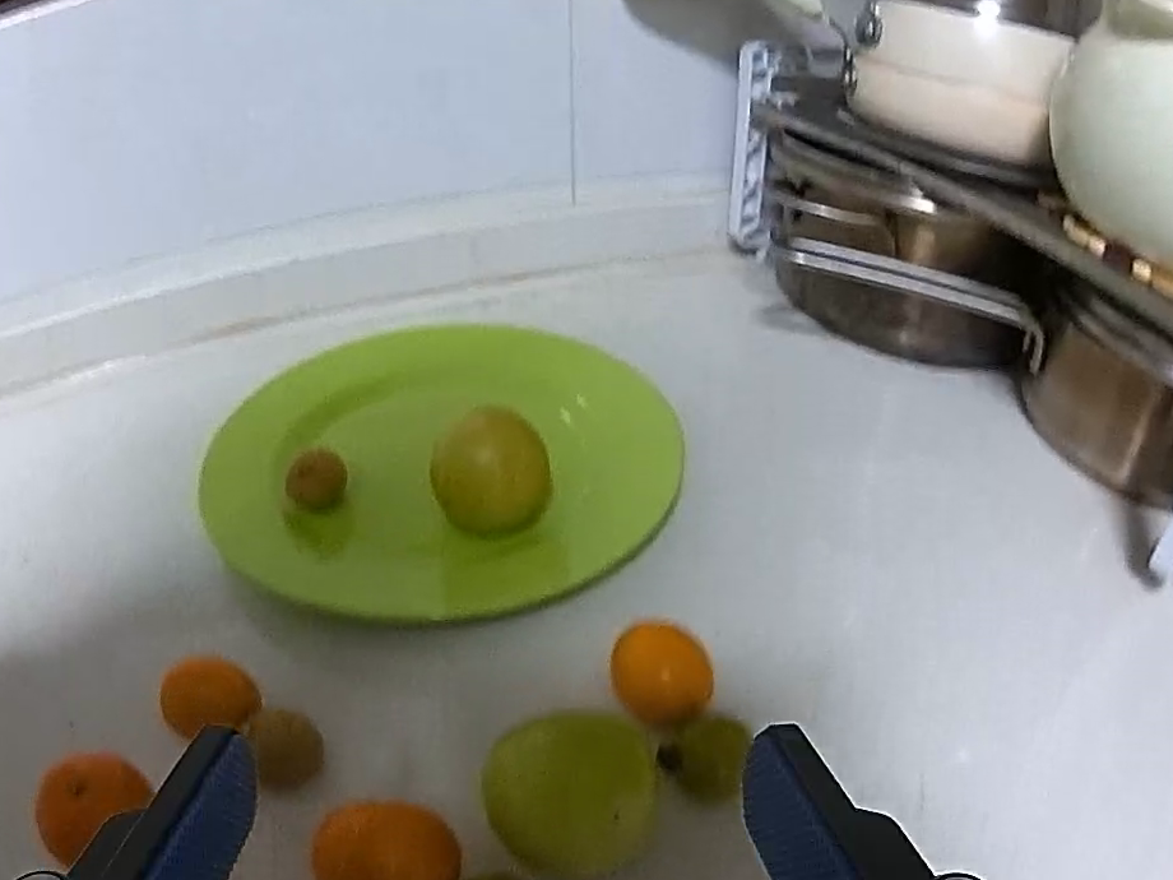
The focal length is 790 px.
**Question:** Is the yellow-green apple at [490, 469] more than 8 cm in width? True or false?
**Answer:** false

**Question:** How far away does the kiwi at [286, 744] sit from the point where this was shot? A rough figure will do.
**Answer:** 23 cm

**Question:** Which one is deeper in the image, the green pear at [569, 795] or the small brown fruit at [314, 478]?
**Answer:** the small brown fruit

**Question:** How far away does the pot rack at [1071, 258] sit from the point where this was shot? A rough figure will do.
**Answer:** 28 cm

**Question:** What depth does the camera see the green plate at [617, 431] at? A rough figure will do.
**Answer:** 37 cm

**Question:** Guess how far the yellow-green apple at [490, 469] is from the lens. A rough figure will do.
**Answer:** 31 cm

